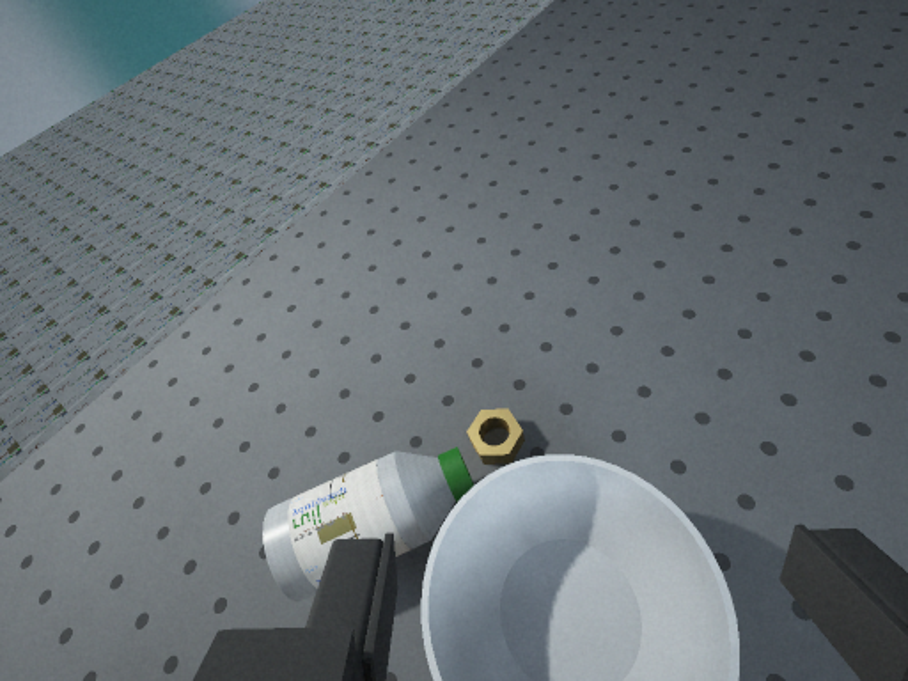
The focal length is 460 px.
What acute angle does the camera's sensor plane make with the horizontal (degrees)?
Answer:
38 degrees
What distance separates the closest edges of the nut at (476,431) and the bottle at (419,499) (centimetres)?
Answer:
1.1 cm
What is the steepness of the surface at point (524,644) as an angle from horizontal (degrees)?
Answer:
0 degrees
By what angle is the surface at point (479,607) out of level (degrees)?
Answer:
44 degrees
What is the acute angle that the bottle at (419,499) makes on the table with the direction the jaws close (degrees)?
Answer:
20 degrees
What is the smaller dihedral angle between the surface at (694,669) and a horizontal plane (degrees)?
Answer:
63 degrees
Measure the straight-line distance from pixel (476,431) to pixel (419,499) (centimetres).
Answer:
6.7 cm
